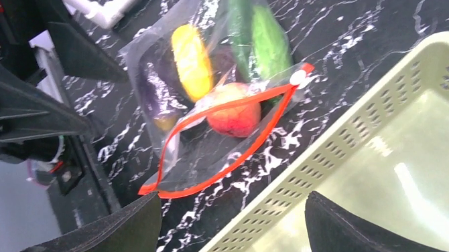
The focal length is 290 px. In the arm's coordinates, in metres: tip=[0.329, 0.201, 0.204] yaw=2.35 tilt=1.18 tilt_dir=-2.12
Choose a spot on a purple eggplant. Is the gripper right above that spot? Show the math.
Purple eggplant: pixel (163, 102)
Going straight down, the gripper lands at: (321, 213)
Offset right in the image ≈ -0.185 m
Offset up in the image ≈ 0.152 m
Image right, in the arm's axes = (cos(yaw), sin(yaw)) = (cos(2.35), sin(2.35)) = (-0.703, 0.711)
Image up, in the arm's axes = (-sin(yaw), cos(yaw)) = (-0.711, -0.703)
Move = offset right × image right + offset up × image up = -0.185 × (-0.703, 0.711) + 0.152 × (-0.711, -0.703) = (0.022, -0.238) m
Target = tip + move = (0.329, 0.201) + (0.022, -0.238) = (0.351, -0.037) m
Length of the move = √(0.022² + (-0.238)²) = 0.239 m
Lined up (within 0.02 m)? 0.239 ≥ 0.02, so no
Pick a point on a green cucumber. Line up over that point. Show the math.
Green cucumber: pixel (272, 53)
Going straight down, the gripper lands at: (321, 213)
Offset right in the image ≈ -0.030 m
Offset up in the image ≈ 0.179 m
Image right, in the arm's axes = (cos(yaw), sin(yaw)) = (cos(2.35), sin(2.35)) = (-0.703, 0.711)
Image up, in the arm's axes = (-sin(yaw), cos(yaw)) = (-0.711, -0.703)
Move = offset right × image right + offset up × image up = -0.030 × (-0.703, 0.711) + 0.179 × (-0.711, -0.703) = (-0.106, -0.147) m
Target = tip + move = (0.329, 0.201) + (-0.106, -0.147) = (0.223, 0.054) m
Length of the move = √((-0.106)² + (-0.147)²) = 0.181 m
Lined up before moving (within 0.02 m)? 0.181 ≥ 0.02, so no
